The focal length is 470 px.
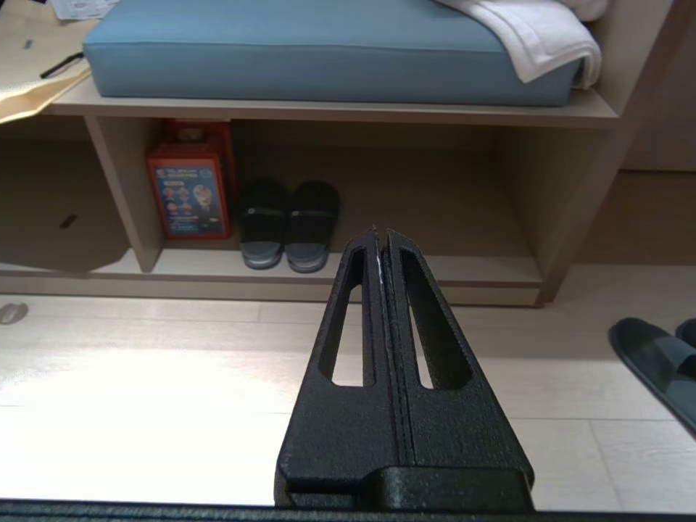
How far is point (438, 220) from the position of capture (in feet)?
3.51

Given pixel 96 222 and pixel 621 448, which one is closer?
pixel 621 448

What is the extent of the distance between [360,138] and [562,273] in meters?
0.62

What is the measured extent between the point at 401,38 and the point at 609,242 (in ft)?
2.54

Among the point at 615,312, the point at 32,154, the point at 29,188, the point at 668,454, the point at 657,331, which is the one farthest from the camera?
the point at 32,154

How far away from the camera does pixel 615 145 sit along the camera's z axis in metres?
0.73

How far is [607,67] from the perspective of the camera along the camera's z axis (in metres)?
0.74

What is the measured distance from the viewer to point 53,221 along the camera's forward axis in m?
1.03

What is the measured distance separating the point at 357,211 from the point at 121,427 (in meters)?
0.64

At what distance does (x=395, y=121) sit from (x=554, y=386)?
1.819 feet

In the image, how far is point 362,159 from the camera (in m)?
1.24

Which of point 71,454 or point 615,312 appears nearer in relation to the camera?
point 71,454

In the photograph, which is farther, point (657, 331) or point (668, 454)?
point (657, 331)

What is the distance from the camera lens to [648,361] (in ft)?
2.84

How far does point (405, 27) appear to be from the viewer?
68.9 cm

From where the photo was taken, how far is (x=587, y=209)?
82.0 centimetres

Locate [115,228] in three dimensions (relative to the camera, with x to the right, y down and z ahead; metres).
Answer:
(-0.507, -0.071, 1.016)

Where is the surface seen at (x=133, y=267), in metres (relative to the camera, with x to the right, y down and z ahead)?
(-0.430, 0.013, 0.933)

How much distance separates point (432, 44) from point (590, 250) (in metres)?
0.70

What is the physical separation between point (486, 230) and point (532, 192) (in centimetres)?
12.4

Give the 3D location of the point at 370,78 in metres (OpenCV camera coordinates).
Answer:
(0.033, -0.268, 0.693)

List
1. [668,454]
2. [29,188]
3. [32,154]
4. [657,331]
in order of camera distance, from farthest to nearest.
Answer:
1. [32,154]
2. [29,188]
3. [657,331]
4. [668,454]

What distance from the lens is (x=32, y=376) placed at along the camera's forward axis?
83.0 centimetres
